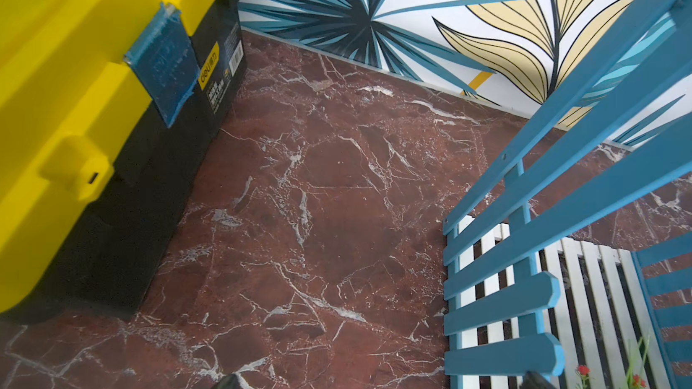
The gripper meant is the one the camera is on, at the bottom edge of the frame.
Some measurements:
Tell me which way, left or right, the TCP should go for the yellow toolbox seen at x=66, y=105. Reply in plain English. Measured against the claw, the yellow toolbox seen at x=66, y=105 lies left.
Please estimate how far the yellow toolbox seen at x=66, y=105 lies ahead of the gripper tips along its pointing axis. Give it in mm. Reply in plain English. Moving straight along its axis, the tool tip reaches the level of the yellow toolbox seen at x=66, y=105 after 105 mm.
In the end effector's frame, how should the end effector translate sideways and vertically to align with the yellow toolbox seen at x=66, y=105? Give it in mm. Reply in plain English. To line the gripper up with the yellow toolbox seen at x=66, y=105 in its own frame, it should move 174 mm left and 72 mm up.
